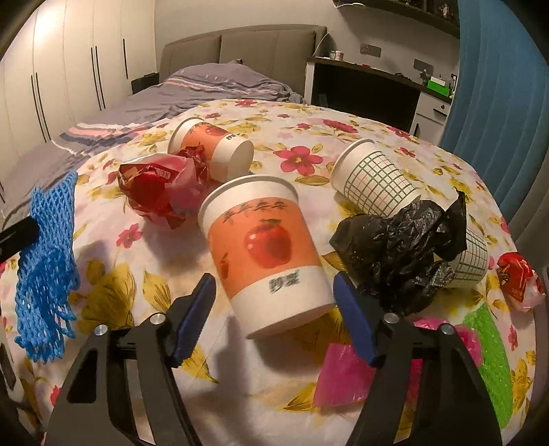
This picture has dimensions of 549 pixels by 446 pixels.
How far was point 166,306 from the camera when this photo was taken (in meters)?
0.13

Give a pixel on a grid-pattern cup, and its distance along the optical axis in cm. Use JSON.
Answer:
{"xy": [374, 181], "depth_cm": 17.4}

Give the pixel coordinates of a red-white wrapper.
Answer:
[518, 278]

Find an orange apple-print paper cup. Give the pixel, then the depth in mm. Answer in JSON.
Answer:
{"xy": [264, 250], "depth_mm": 101}

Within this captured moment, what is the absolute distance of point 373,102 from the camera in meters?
1.17

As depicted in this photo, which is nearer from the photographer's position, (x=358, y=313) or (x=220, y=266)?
(x=358, y=313)

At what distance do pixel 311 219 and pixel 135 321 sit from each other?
17.8cm

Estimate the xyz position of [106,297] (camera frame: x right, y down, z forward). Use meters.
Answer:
(-0.139, 0.061, 0.129)

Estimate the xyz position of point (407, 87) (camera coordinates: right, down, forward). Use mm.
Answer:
(816, -834, 894)

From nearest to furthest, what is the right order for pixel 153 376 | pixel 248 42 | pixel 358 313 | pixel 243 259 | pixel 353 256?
pixel 153 376
pixel 358 313
pixel 243 259
pixel 353 256
pixel 248 42

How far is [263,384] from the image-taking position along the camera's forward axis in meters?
0.10

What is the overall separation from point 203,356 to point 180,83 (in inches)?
73.74

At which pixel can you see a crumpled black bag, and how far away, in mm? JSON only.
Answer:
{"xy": [401, 250], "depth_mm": 110}

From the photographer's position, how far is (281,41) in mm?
1204

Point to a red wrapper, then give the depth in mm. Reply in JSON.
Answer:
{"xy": [161, 191], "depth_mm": 136}

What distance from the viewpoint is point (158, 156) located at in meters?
0.15

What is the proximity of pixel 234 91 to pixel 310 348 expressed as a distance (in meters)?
1.49

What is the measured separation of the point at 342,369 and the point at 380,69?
1.96 meters

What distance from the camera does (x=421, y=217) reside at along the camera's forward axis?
109 millimetres

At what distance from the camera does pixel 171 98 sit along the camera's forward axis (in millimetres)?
1188

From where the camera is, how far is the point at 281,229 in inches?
4.28

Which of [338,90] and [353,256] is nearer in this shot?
[353,256]
